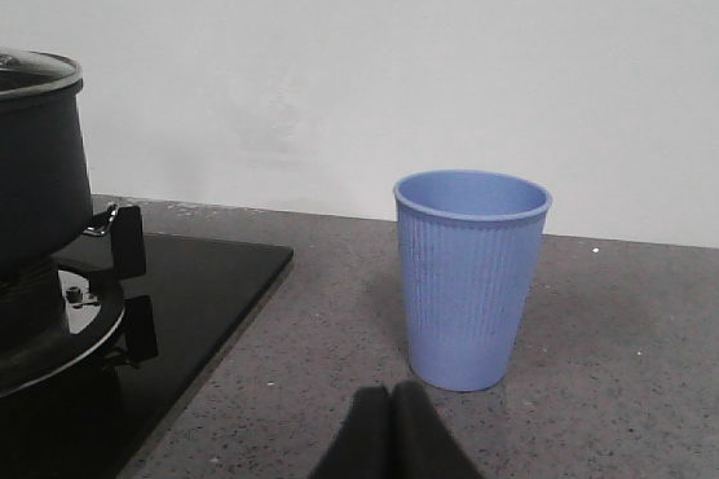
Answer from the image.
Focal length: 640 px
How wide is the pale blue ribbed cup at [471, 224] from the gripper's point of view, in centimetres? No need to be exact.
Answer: My estimate is 7 centimetres.
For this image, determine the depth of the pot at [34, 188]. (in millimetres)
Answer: I'd say 315 millimetres.
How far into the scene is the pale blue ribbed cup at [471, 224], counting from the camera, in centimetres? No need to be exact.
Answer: It's roughly 29 centimetres from the lens.
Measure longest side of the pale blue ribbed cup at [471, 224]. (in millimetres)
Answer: Around 124 millimetres long.
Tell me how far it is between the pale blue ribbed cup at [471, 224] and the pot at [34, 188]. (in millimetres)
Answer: I get 214 millimetres.
